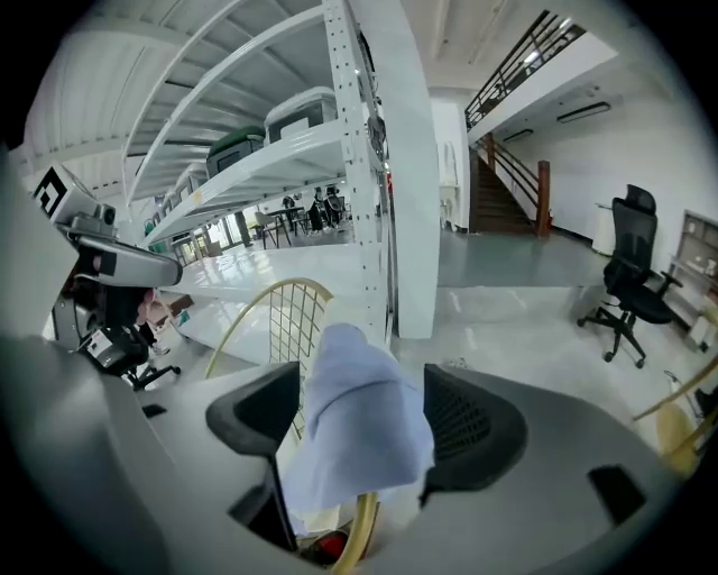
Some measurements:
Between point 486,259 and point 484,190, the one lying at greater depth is point 484,190.
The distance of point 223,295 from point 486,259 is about 77 in.
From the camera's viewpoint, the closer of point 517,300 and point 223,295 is point 223,295.
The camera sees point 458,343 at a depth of 38 in.
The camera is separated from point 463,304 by 42 in.
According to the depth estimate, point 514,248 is 61 in from the camera.
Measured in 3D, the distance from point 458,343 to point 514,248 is 59 in.
